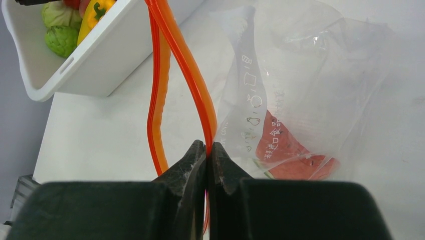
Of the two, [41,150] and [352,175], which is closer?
[352,175]

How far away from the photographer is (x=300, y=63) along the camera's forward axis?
346 mm

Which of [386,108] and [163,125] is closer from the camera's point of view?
[386,108]

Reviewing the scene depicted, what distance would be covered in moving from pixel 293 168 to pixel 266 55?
0.19 metres

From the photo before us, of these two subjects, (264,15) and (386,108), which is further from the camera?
(264,15)

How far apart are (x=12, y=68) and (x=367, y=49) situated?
2.502ft

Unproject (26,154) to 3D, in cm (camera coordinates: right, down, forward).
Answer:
(-52.5, 10.4, 60.9)

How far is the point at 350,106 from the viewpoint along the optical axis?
12.08 inches

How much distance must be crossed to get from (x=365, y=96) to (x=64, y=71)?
460 millimetres

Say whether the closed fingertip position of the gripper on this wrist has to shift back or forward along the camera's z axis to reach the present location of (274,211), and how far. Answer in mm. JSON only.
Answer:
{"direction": "back", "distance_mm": 118}

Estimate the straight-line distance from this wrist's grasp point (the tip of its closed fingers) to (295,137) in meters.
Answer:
0.22

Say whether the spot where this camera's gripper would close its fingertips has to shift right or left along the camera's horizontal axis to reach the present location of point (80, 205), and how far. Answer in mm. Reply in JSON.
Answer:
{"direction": "left", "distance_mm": 17}

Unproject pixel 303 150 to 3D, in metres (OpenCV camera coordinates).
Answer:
(0.136, 0.047, 0.316)

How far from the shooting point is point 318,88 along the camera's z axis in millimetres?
329

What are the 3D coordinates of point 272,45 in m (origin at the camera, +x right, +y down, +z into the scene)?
(0.106, -0.126, 0.367)

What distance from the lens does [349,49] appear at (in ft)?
1.04

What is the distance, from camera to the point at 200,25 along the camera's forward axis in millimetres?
424

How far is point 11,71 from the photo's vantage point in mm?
540

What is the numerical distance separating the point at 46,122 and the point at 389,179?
31.18 inches

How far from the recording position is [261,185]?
0.04 m

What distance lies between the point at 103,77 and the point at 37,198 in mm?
445

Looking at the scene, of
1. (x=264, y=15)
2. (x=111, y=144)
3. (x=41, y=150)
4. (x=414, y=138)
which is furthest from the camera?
(x=41, y=150)

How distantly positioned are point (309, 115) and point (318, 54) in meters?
0.10

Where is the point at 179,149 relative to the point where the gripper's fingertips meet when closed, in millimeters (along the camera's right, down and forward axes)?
(-58, 39, 262)

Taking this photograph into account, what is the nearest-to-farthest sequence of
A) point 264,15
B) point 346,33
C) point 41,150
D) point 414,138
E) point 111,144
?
point 414,138, point 346,33, point 264,15, point 111,144, point 41,150

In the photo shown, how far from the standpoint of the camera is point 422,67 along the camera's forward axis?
0.919 ft

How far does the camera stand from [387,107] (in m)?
0.29
